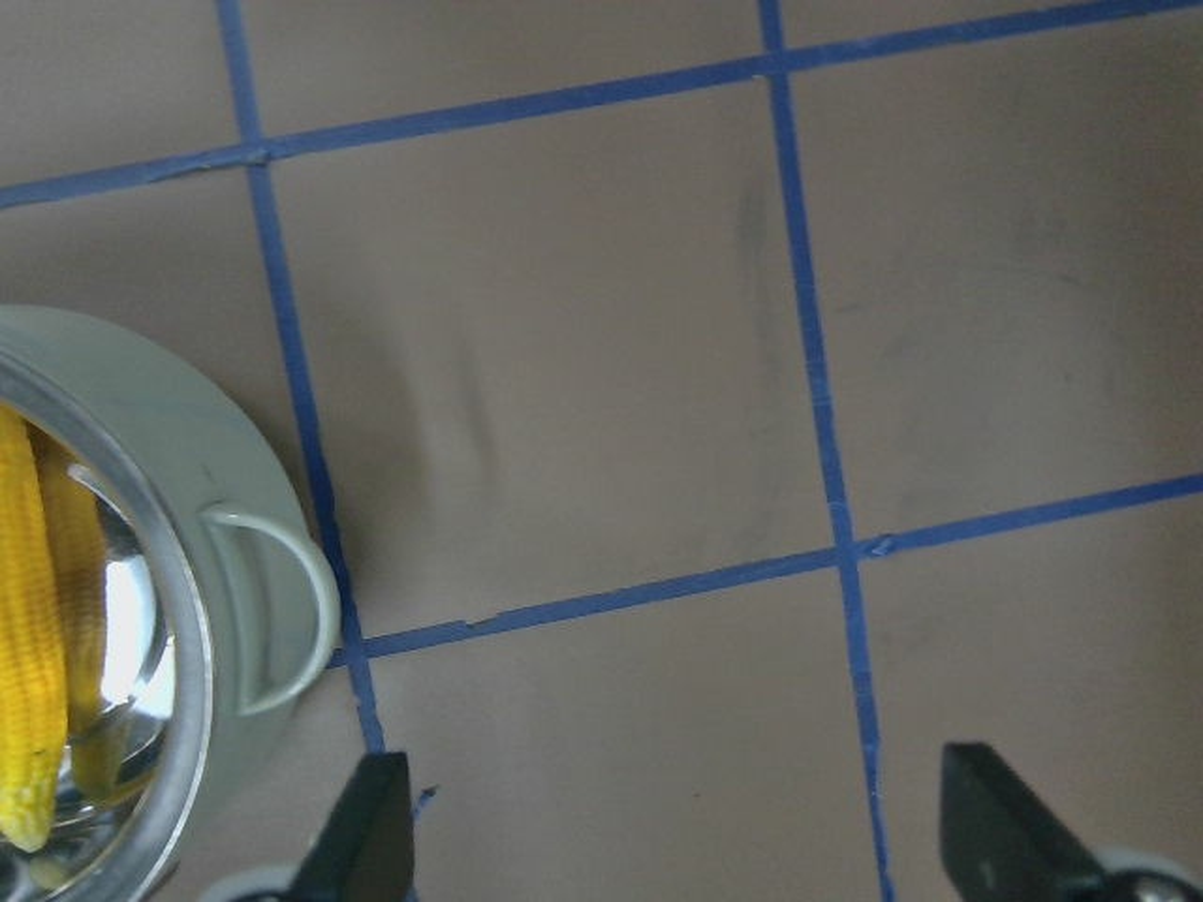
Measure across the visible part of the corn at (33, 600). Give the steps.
True size: about 15.5 cm
Opposite edges: (33, 463), (33, 850)
Size in the image = 850 - 463 = 387 px
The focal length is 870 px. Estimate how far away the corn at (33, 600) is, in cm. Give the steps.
Distance from the camera = focal length * true size / size in the image = 870 * 15.5 / 387 = 34.8 cm
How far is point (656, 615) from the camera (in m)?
0.431
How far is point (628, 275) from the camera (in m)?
0.413
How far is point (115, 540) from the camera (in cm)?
37.7
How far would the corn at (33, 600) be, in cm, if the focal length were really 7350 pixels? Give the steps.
Distance from the camera = focal length * true size / size in the image = 7350 * 15.5 / 387 = 294.4 cm
